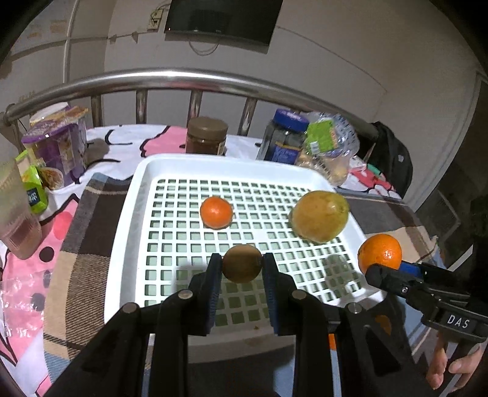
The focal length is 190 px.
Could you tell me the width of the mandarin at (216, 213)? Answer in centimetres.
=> 3.7 cm.
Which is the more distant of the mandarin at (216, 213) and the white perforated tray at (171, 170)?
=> The white perforated tray.
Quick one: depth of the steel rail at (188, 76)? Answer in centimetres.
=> 34.7 cm.
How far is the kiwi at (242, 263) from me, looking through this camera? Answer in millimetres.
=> 108 mm.
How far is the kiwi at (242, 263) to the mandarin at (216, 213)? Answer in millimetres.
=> 99 mm.
